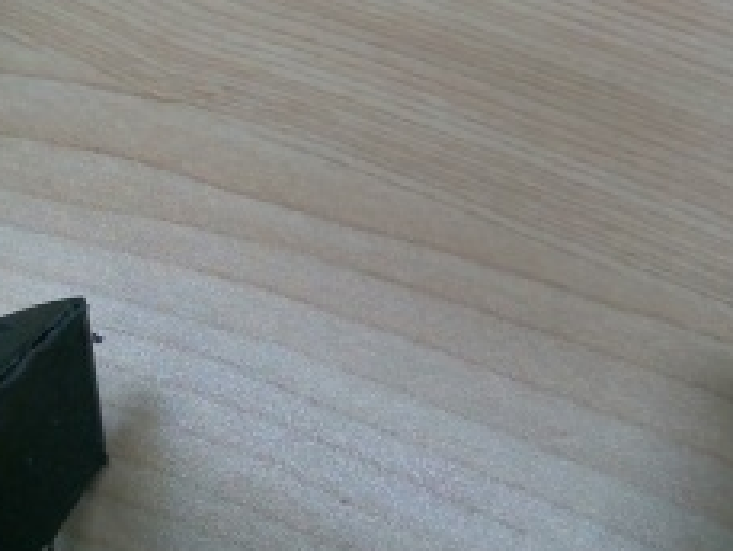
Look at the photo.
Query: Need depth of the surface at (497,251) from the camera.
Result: 0.110 m.
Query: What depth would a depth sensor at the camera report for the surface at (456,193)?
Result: 0.115 m.
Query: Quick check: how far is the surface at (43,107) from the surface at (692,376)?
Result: 0.116 m.
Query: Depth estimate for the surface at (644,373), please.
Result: 0.100 m.
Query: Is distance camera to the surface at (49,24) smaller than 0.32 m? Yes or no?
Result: Yes.
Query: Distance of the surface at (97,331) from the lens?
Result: 0.104 m.
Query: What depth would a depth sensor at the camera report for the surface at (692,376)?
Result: 0.100 m.
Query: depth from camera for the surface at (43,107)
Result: 0.124 m.
